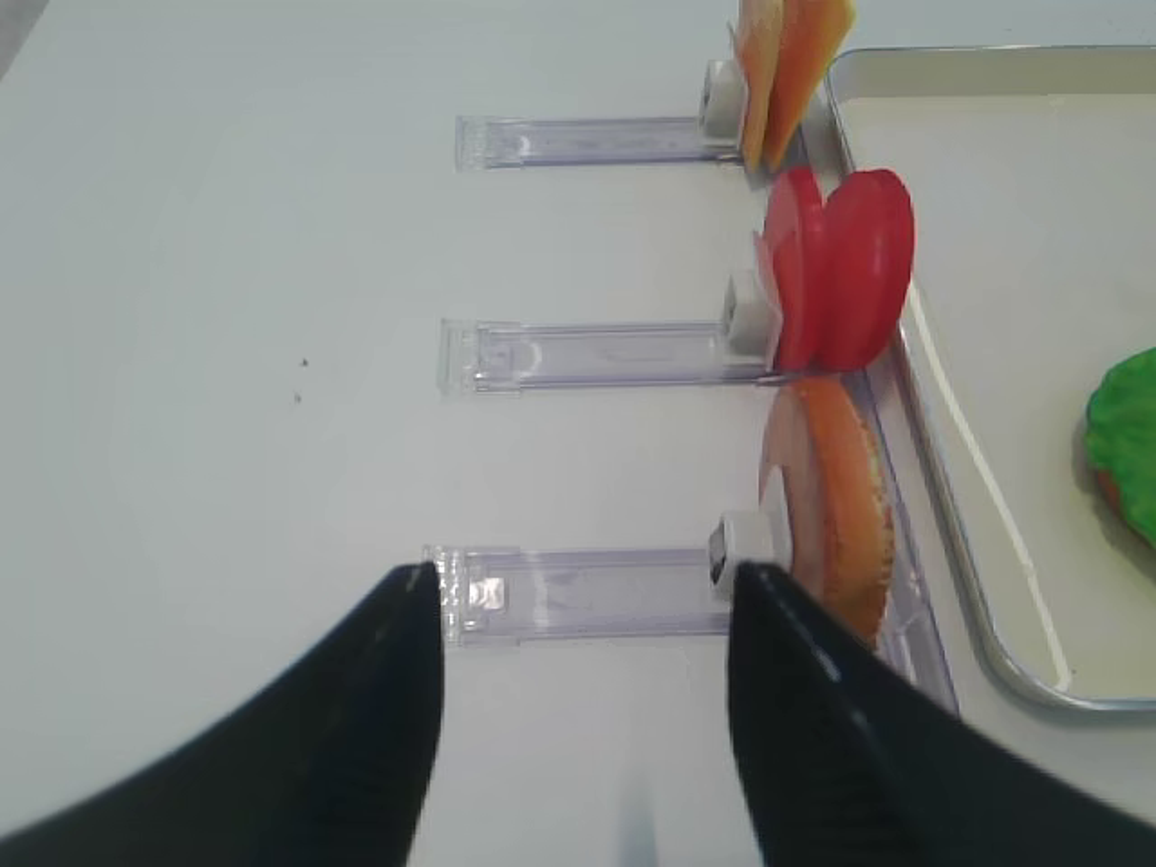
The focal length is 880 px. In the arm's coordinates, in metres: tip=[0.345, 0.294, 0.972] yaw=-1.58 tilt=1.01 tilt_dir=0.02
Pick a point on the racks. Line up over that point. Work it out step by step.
Racks: pixel (578, 593)
Where the gripper would land: (609, 855)
Gap right in the picture: about -0.009 m
Gap up in the picture: about 0.087 m
Picture right, in the arm's axes = (cos(yaw), sin(yaw)) = (cos(-1.58), sin(-1.58)) = (-0.009, -1.000)
Picture up, in the arm's axes = (-sin(yaw), cos(yaw)) = (1.000, -0.009)
Move = gap right * picture right + gap up * picture up = -0.009 * (-0.009, -1.000) + 0.087 * (1.000, -0.009) = (0.087, 0.008) m
New position = tip + move = (0.345, 0.294) + (0.087, 0.008) = (0.432, 0.302) m
Distance to move = sqrt(0.087^2 + 0.008^2) = 0.087 m
Lined up already (within 0.02 m)? 0.087 >= 0.02, so no
